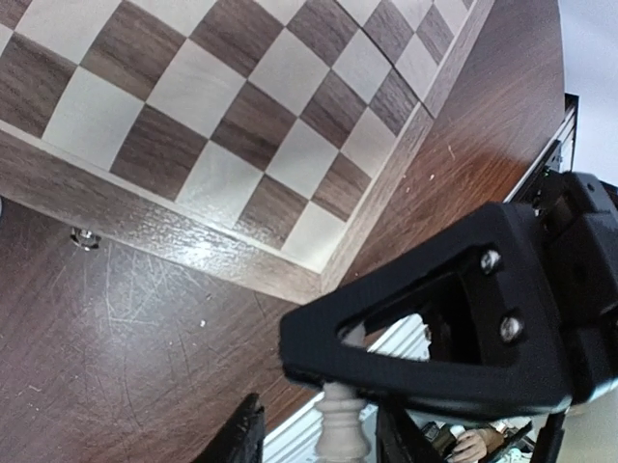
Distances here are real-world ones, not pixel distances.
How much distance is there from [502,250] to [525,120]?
354 mm

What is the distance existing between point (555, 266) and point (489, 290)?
2.3cm

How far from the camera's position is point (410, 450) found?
6.1cm

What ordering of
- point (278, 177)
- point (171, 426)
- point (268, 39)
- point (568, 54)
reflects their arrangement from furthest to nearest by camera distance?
point (568, 54) > point (171, 426) > point (278, 177) > point (268, 39)

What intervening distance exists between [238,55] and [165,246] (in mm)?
86

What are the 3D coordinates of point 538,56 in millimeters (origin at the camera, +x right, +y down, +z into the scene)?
(279, -234, 301)

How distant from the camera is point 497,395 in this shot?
6.6 centimetres

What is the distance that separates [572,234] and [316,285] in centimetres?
14.2

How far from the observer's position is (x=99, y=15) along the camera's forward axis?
78 mm

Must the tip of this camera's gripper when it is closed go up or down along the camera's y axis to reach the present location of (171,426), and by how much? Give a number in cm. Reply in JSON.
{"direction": "down", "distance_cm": 8.7}

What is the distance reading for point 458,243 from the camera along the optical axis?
9.0 centimetres

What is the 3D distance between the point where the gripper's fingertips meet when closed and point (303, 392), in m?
0.200

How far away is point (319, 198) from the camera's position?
0.167 m

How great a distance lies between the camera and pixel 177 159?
0.119m

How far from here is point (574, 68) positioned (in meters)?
0.384

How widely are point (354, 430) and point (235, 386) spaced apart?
169mm

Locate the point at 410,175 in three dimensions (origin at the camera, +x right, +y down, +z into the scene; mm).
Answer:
(72, -51, 240)

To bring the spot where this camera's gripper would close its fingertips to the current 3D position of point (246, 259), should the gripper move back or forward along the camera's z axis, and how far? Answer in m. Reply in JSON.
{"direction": "forward", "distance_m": 0.064}

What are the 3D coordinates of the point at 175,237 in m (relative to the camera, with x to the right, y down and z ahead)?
(-0.062, -0.002, 0.132)

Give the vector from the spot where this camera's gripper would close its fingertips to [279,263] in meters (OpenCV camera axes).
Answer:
(-0.021, -0.041, 0.077)

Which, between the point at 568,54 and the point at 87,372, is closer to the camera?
the point at 87,372

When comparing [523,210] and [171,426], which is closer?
[523,210]

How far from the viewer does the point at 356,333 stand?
9.3 cm

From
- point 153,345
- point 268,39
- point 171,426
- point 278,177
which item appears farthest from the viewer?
point 171,426

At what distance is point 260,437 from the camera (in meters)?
0.086

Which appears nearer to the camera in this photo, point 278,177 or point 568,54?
point 278,177

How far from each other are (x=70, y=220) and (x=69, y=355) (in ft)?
0.304
